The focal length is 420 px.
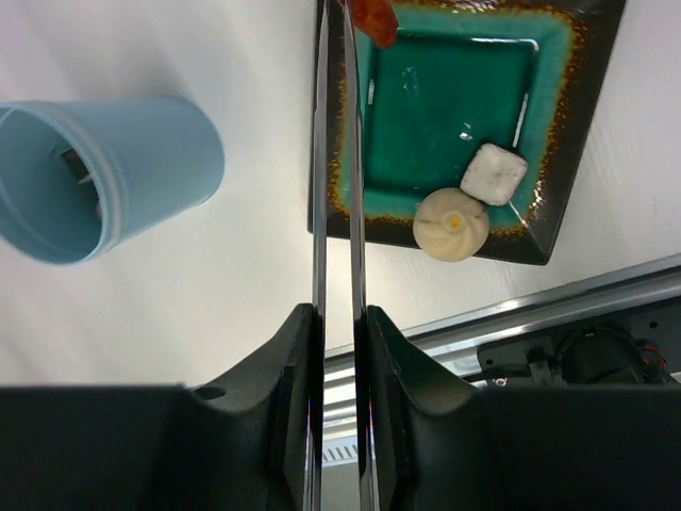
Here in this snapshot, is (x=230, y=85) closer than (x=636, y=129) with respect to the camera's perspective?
No

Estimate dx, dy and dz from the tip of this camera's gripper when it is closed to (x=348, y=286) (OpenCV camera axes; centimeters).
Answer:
(0.5, 0.7, 26.5)

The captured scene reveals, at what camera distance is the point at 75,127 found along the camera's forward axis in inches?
9.69

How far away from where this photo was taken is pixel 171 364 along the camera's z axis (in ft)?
1.664

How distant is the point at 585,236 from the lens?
1.141 ft

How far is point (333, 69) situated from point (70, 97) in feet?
0.881

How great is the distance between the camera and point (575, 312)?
0.372 meters

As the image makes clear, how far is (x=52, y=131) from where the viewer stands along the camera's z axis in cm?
30.4

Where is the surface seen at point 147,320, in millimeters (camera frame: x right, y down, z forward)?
(-233, 72, 489)

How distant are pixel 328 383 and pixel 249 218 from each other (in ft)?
0.665

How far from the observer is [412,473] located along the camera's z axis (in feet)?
0.143

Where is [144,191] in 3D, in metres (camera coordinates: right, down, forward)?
(-0.138, -0.047, 0.285)

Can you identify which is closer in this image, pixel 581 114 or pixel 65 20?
pixel 581 114

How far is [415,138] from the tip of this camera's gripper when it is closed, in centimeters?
23.0

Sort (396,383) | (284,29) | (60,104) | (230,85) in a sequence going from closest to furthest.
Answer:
(396,383) → (60,104) → (284,29) → (230,85)

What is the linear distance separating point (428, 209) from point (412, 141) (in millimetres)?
59

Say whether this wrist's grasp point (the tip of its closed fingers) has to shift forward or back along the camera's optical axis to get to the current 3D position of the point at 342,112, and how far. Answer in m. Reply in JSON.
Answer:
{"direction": "forward", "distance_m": 0.185}

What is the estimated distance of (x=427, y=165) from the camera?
0.344m

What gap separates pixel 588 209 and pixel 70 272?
545 millimetres

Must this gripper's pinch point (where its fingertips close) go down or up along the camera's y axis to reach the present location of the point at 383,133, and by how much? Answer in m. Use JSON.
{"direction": "up", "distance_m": 0.123}

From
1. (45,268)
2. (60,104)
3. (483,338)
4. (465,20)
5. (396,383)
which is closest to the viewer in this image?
(396,383)

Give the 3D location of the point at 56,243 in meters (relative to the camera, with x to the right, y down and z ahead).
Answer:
(-0.209, -0.012, 0.300)

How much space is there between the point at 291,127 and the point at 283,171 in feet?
0.134

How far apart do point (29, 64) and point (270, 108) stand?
9.70 inches

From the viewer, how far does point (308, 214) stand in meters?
0.391

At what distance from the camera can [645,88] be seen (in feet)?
0.983

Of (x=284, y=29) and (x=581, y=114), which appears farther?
(x=284, y=29)
